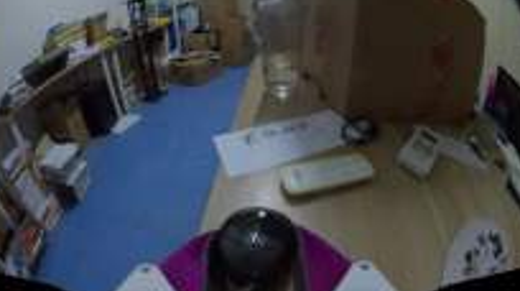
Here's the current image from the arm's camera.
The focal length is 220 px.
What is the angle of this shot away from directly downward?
52°.
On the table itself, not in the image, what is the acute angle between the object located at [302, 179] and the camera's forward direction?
79°.
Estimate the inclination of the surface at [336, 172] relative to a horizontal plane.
3°.
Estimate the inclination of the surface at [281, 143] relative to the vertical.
89°.
